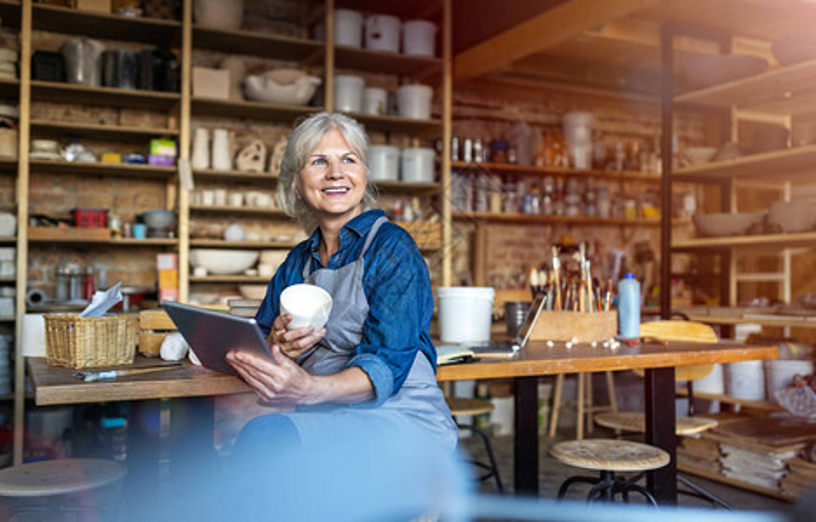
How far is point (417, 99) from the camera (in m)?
5.078
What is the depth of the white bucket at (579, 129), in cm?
596.9
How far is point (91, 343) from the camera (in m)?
1.828
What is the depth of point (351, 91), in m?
4.848
